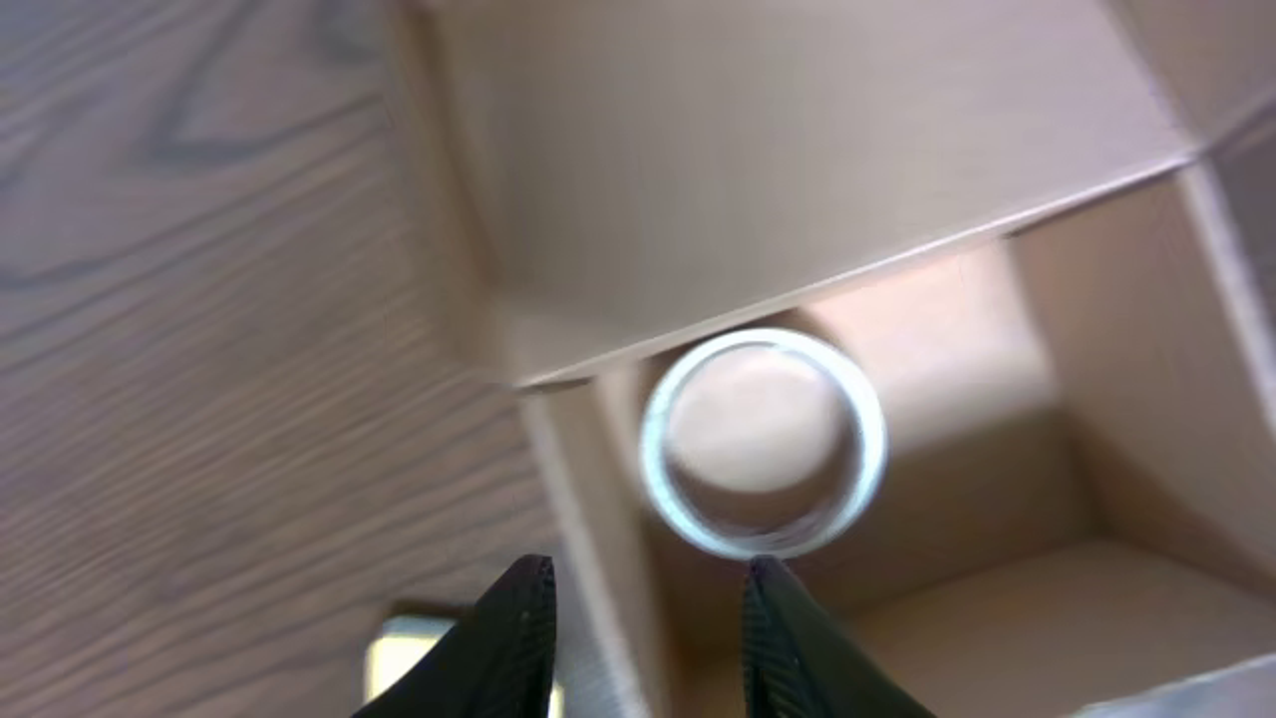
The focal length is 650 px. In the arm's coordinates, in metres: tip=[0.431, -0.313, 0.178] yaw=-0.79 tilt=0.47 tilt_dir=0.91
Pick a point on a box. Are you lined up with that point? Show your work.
Box: pixel (959, 180)
Spot straight below the gripper: (664, 449)
Offset right in the picture ≈ 0.081 m
Offset up in the picture ≈ 0.085 m
Picture right, in the arm's axes = (cos(yaw), sin(yaw)) = (cos(-0.79), sin(-0.79)) = (0.704, -0.710)
Picture up, in the arm's axes = (-sin(yaw), cos(yaw)) = (0.710, 0.704)
Move = offset right * picture right + offset up * picture up = 0.081 * (0.704, -0.710) + 0.085 * (0.710, 0.704) = (0.117, 0.002) m
Target = tip + move = (0.431, -0.313) + (0.117, 0.002) = (0.548, -0.311) m
Length of the move = sqrt(0.117^2 + 0.002^2) = 0.117 m
Lined up (within 0.02 m)? 0.117 >= 0.02, so no
